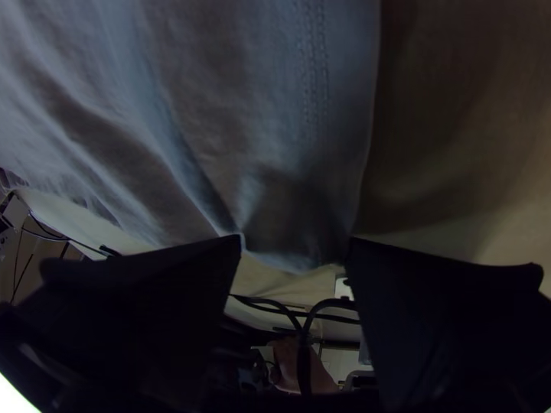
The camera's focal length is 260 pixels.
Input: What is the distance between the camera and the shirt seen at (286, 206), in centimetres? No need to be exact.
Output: The shirt seen at (286, 206) sits about 10 cm away.
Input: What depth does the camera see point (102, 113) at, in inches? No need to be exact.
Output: 3 in or so.
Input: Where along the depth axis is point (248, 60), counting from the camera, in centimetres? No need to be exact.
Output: 6 cm or so.
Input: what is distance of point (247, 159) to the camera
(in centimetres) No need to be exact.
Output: Around 9 cm.
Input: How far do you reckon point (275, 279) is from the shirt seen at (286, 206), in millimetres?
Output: Just about 108 mm.
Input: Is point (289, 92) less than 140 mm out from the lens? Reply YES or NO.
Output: YES
